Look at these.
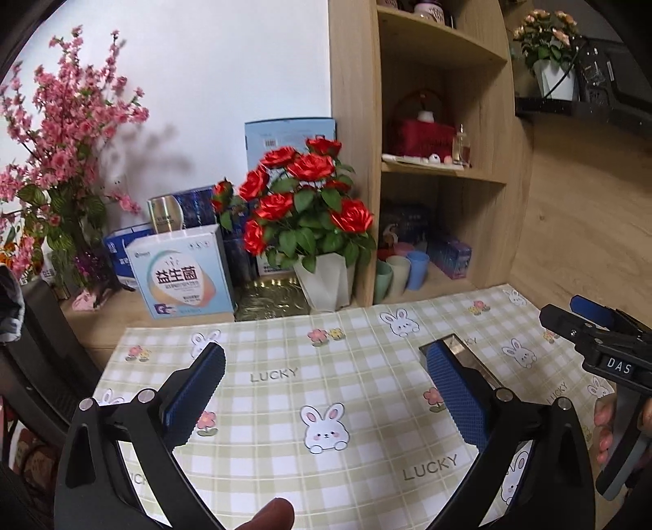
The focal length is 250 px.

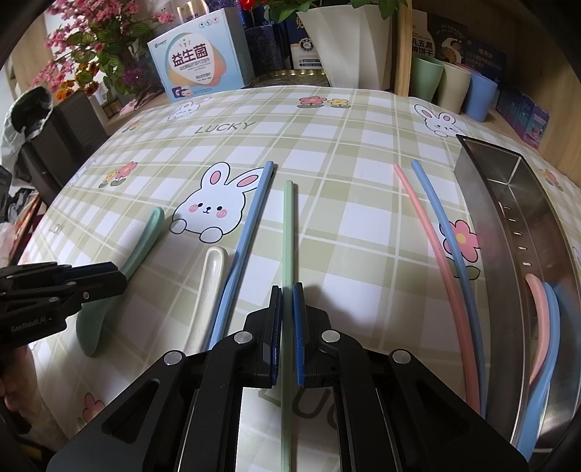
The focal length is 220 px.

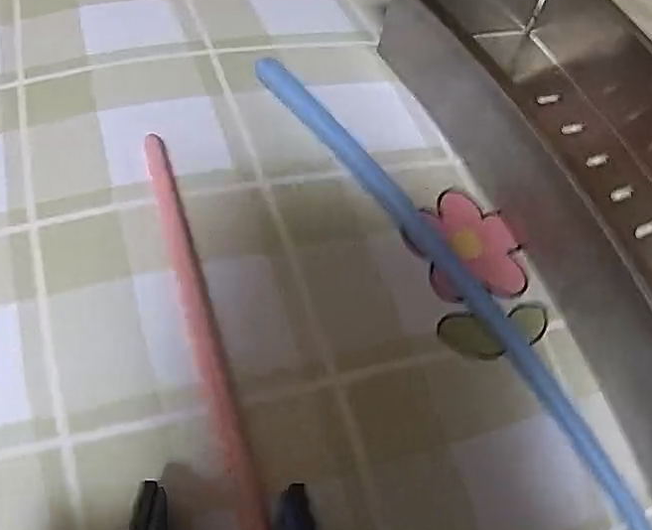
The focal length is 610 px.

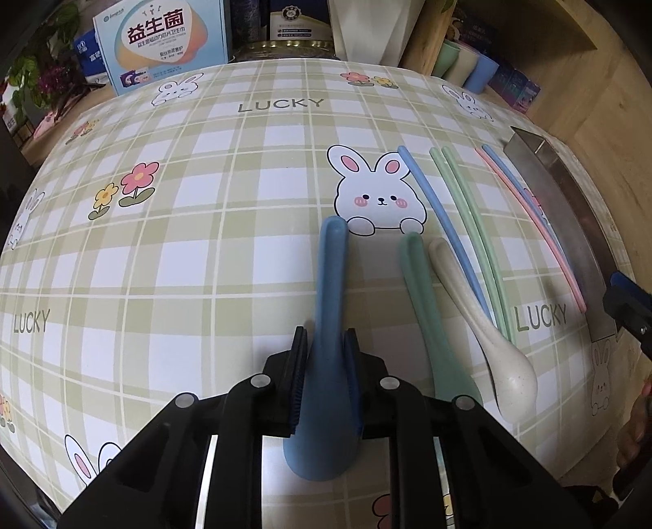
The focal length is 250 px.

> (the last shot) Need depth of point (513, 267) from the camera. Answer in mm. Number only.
166
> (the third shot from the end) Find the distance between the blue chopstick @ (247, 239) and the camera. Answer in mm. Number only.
153
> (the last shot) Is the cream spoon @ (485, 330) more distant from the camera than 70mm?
yes
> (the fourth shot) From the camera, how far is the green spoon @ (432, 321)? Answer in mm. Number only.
136
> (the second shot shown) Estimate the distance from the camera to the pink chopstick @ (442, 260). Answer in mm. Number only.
122
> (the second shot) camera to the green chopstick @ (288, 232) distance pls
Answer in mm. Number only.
154
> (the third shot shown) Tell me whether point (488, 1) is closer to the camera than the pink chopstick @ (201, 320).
no
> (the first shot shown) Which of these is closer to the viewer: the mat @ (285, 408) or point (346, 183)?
mat @ (285, 408)
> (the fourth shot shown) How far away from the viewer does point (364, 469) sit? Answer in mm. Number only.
103
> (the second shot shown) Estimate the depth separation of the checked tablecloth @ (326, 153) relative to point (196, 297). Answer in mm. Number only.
69
